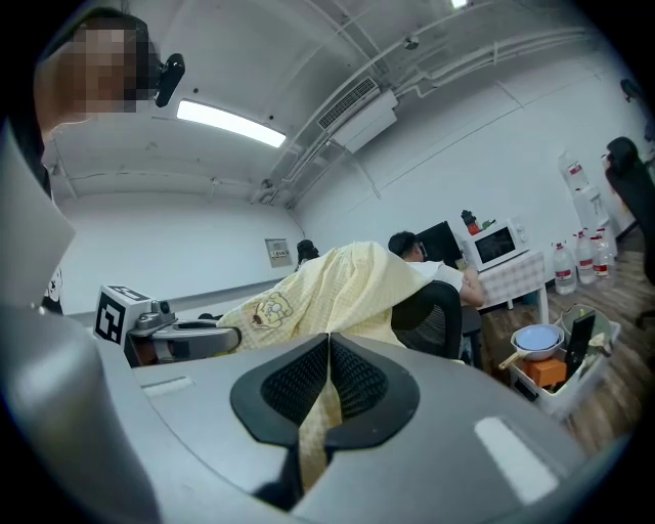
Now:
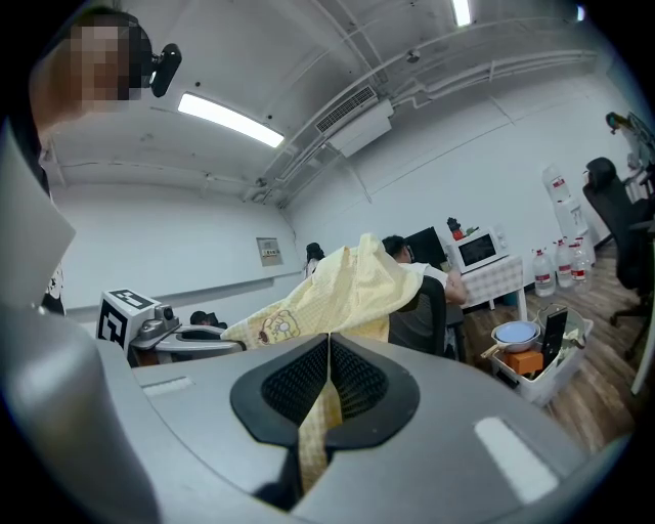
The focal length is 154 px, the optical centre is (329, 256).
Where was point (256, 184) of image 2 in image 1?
[262, 186]
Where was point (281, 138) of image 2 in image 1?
[284, 138]
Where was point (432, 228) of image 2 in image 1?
[445, 223]
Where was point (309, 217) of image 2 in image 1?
[317, 216]
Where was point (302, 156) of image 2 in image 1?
[307, 154]
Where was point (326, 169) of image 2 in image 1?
[333, 166]
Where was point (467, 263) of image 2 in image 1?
[484, 260]
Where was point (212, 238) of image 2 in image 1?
[220, 242]
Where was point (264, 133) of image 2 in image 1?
[265, 134]
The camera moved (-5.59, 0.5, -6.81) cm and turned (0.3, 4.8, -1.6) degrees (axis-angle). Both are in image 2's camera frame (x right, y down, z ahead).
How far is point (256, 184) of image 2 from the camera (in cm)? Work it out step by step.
Same point in image 1: (262, 186)
Lens distortion: too large to triangulate
Depth: about 220.0 cm
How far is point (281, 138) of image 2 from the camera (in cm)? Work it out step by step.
Same point in image 1: (284, 138)
Lens distortion: too large to triangulate
Depth: about 157.3 cm
